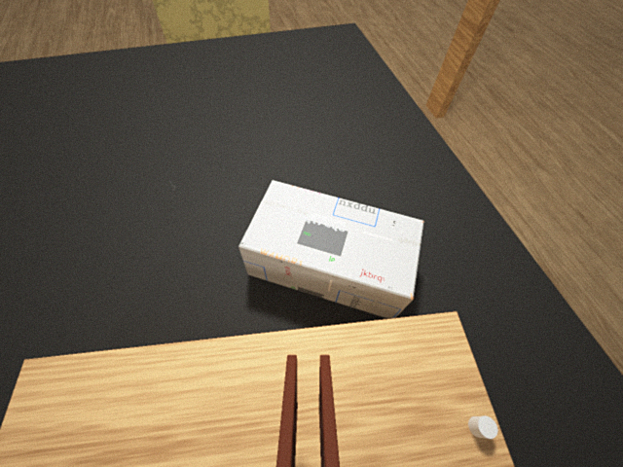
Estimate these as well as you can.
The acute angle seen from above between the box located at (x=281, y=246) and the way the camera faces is 76°.
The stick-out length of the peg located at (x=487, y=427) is 0.8 cm.
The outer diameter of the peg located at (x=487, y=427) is 0.7 cm.
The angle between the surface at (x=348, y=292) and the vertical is 0°.
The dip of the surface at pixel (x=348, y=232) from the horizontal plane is 0°.
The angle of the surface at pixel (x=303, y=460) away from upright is 90°.
